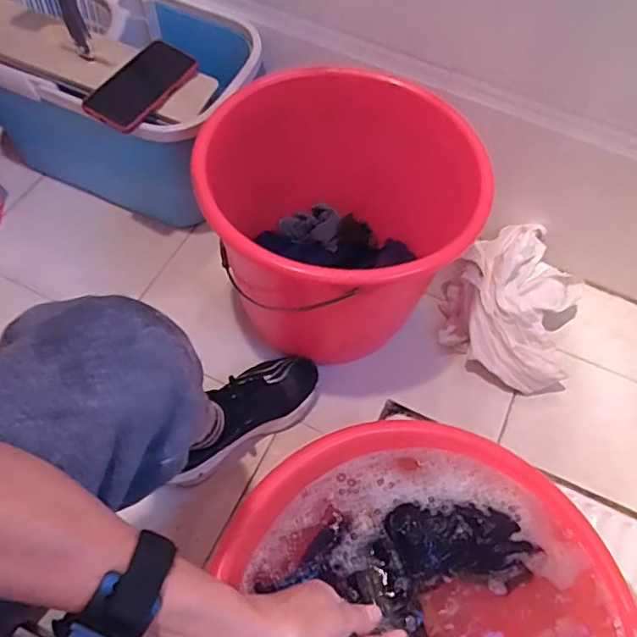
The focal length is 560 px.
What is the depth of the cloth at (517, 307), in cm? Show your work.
Edge pixels: (523, 224), (524, 394)
Actual size ≈ 27.5 cm
Size in pixels = √((524 - 523)² + (394 - 224)²) = 170 px
Depth = focal length · actual size / size in pixels = 560 · 27.5 / 170 = 90.6 cm
